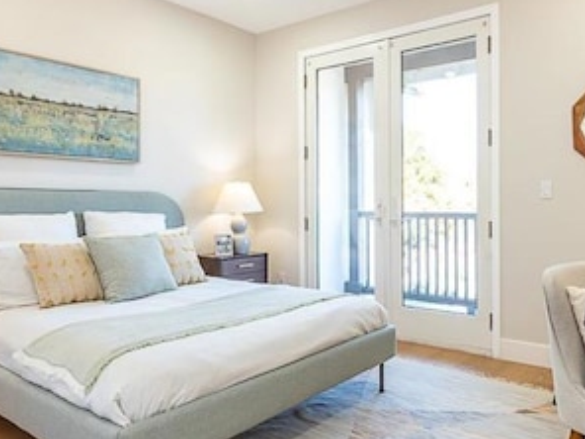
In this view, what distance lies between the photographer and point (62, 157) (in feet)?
12.3

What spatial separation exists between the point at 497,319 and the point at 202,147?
2.86 meters

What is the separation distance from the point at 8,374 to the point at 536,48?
11.2ft

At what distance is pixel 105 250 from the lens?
123 inches

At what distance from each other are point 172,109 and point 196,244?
1.16 meters

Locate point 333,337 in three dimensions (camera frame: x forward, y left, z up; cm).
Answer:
(251, -22, -58)

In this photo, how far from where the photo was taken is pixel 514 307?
3.29 metres

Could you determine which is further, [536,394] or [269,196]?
[269,196]

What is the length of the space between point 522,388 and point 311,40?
10.9 feet

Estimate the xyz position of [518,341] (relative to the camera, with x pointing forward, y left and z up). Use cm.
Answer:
(327, -156, -83)

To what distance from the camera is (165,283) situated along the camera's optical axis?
10.5 ft

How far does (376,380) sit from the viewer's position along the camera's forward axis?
3.09 m

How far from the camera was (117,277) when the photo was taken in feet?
9.95

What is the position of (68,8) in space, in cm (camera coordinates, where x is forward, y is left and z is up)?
(377, 152, 148)

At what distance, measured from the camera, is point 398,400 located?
275cm

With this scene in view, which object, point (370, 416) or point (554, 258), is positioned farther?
point (554, 258)

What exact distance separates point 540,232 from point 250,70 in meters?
3.14

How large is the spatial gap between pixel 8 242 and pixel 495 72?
324cm

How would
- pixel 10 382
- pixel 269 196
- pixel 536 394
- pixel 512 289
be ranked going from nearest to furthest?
pixel 10 382
pixel 536 394
pixel 512 289
pixel 269 196

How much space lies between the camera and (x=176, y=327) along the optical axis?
2263 mm

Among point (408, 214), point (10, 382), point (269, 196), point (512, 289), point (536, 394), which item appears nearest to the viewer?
point (10, 382)

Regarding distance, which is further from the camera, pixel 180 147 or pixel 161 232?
pixel 180 147

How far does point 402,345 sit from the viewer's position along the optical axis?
12.7 feet
